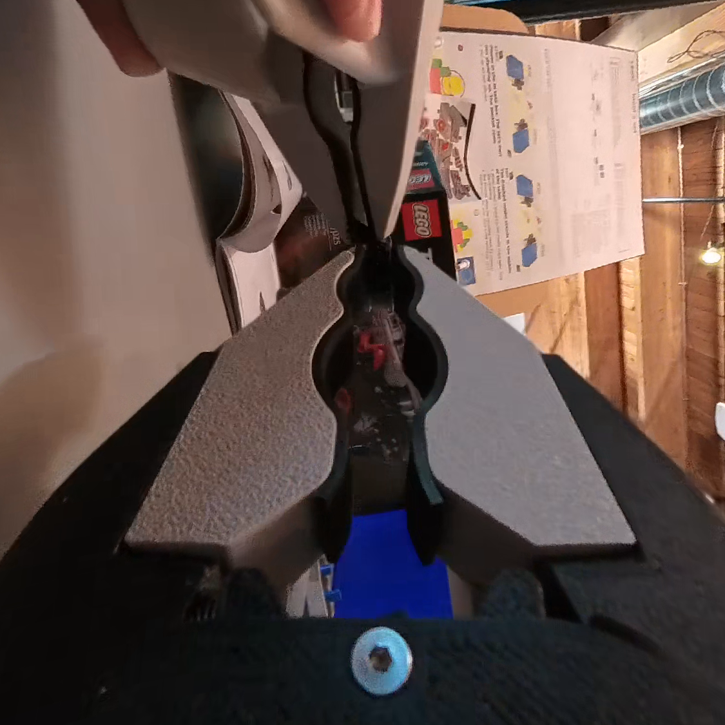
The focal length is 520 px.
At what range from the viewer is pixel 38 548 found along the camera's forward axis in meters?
0.068

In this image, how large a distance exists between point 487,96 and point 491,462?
1.855ft

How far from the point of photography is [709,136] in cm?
369.4

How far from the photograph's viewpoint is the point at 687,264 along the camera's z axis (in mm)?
4315

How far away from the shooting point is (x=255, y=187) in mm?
231

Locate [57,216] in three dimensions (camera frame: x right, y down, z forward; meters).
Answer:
(-0.075, -0.037, 0.127)

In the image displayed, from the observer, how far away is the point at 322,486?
0.074 meters

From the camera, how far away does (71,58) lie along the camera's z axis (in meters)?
0.137

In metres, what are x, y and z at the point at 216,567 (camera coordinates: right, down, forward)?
(-0.017, 0.024, 0.066)

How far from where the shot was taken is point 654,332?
4.584 metres

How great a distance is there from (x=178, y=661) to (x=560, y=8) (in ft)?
3.471

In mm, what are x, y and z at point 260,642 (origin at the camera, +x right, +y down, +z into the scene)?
(-10, 27, 55)

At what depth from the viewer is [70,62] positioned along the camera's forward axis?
0.136 meters

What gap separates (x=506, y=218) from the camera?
0.577m
